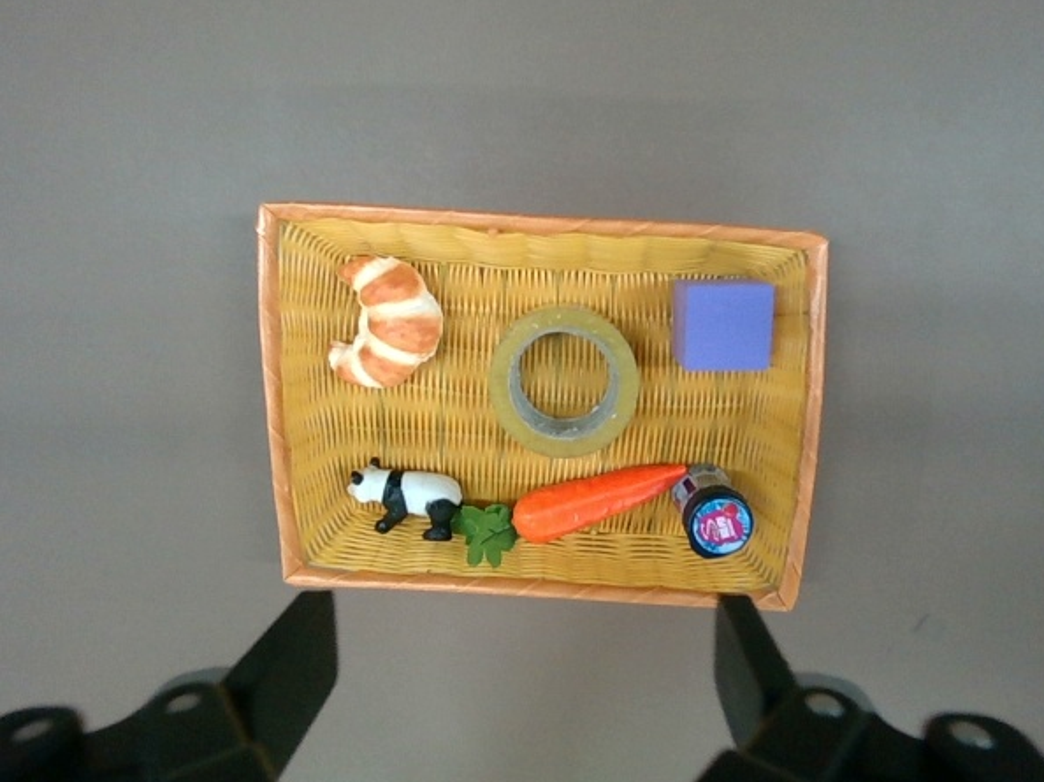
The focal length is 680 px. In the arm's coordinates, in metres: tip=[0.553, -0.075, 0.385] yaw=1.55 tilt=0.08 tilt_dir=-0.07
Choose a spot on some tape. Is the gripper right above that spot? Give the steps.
Tape: pixel (565, 378)
Going straight down, the gripper lands at: (556, 377)
Offset right in the picture ≈ 0.007 m
Offset up in the picture ≈ -0.001 m
Picture right, in the arm's axes = (cos(yaw), sin(yaw)) = (cos(1.55), sin(1.55)) = (0.021, 1.000)
Picture up, in the arm's axes = (-sin(yaw), cos(yaw)) = (-1.000, 0.021)
Move = offset right * picture right + offset up * picture up = 0.007 * (0.021, 1.000) + (-0.001) * (-1.000, 0.021) = (0.001, 0.007) m
Goal = tip + move = (0.553, -0.075) + (0.001, 0.007) = (0.554, -0.068) m
Distance to move = sqrt(0.001^2 + 0.007^2) = 0.007 m
Lined up (within 0.02 m)? 0.007 < 0.02, so yes
